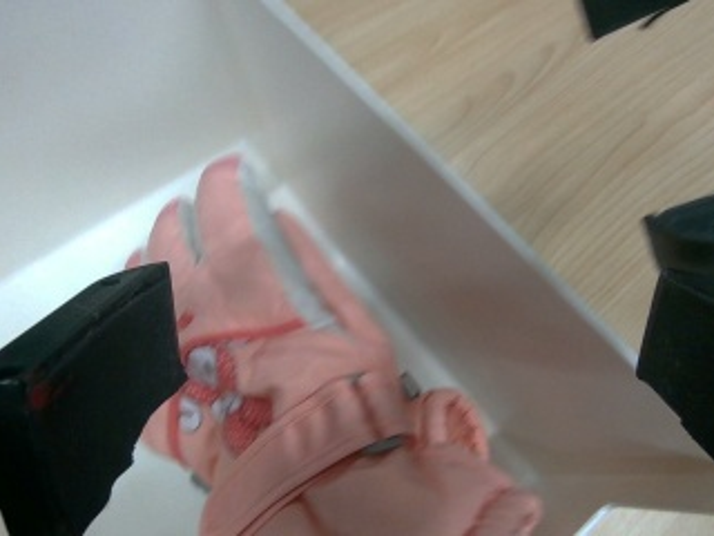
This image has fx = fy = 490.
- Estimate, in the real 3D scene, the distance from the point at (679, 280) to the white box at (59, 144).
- 27.1 cm
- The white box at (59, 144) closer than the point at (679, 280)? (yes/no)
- no
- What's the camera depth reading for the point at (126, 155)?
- 27.6 cm
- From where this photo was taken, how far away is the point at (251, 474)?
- 13.3 cm
